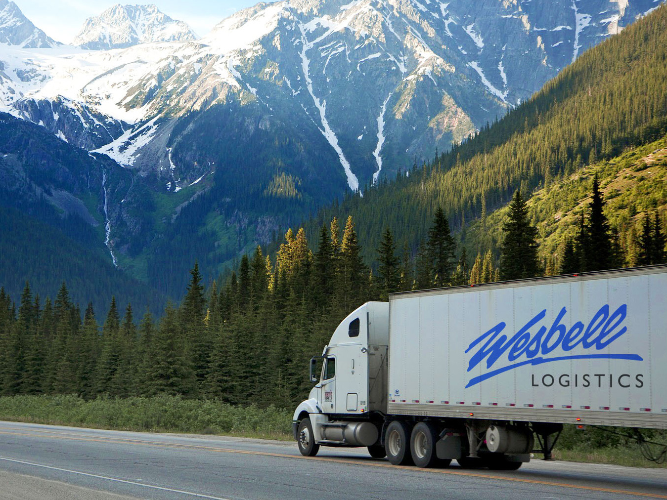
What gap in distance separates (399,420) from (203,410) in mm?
26469

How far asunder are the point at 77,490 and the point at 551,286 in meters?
11.3

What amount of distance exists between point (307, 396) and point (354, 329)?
4714cm

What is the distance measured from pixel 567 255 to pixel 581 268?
2.53m

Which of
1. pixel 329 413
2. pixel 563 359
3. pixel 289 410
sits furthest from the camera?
pixel 289 410

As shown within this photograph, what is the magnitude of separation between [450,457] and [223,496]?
7.85m

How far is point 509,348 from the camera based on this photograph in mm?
18066

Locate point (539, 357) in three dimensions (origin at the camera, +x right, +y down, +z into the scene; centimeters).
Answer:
(486, 256, 1730)

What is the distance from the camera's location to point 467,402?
18.9 m

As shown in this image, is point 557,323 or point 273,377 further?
point 273,377

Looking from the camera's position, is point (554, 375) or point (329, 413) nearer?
point (554, 375)

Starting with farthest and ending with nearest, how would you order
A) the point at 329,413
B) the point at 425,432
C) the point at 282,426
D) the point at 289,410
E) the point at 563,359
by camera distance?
the point at 289,410, the point at 282,426, the point at 329,413, the point at 425,432, the point at 563,359

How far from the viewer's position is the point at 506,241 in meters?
69.2

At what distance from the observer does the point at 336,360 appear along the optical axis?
2397 cm

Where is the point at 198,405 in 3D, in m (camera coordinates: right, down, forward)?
(-8.83, 10.14, 47.77)

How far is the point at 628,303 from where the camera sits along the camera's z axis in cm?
1553

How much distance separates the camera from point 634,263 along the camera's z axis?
73606mm

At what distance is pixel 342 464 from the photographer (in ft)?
69.5

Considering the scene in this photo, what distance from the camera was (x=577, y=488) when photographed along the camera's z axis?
1540cm

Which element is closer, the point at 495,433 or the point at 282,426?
the point at 495,433

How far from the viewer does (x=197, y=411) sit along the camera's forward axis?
44709 millimetres

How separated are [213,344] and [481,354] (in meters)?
63.4

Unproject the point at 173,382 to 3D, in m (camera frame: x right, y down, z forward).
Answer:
(-15.96, 13.22, 73.23)
